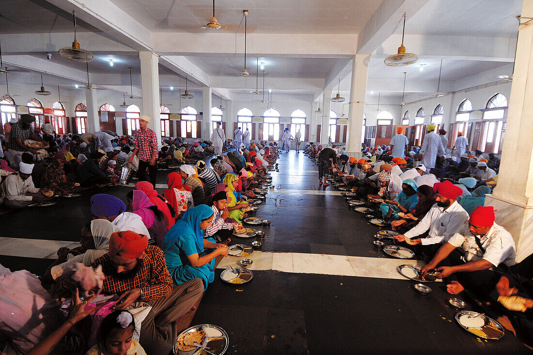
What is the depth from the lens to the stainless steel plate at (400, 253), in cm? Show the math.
Edge pixels: (383, 248), (414, 255)
Physical size parallel to the image plane ≈ 36.9 cm
Apparent size = √((414 − 383)² + (255 − 248)²) = 32 px
Focal length ≈ 270 px
Depth = focal length × physical size ÷ apparent size = 270 × 36.9 ÷ 32 = 311.3 cm
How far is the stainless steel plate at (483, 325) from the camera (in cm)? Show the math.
Edge pixels: (456, 312), (502, 337)
Physical size parallel to the image plane ≈ 37.3 cm
Apparent size = √((502 − 456)² + (337 − 312)²) = 52 px
Depth = focal length × physical size ÷ apparent size = 270 × 37.3 ÷ 52 = 193.7 cm
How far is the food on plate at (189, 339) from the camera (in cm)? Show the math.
Edge pixels: (176, 342), (205, 336)
Physical size parallel to the image plane ≈ 19.4 cm
Apparent size = √((205 − 176)² + (342 − 336)²) = 30 px
Depth = focal length × physical size ÷ apparent size = 270 × 19.4 ÷ 30 = 174.6 cm
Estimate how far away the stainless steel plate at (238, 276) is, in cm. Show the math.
Edge pixels: (220, 275), (253, 275)
Physical size parallel to the image plane ≈ 31.2 cm
Apparent size = 253 − 220 = 33 px
Depth = focal length × physical size ÷ apparent size = 270 × 31.2 ÷ 33 = 255.3 cm
